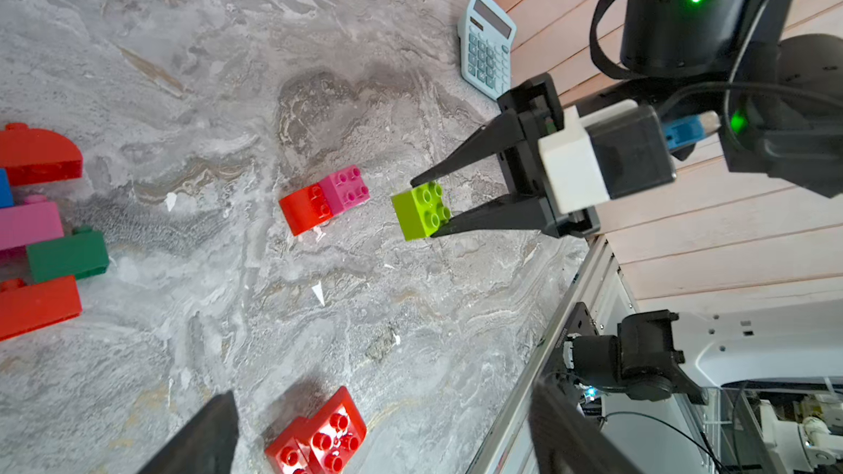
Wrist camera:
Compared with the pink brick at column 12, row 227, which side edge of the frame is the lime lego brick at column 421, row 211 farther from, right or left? left
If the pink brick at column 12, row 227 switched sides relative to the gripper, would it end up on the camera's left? no
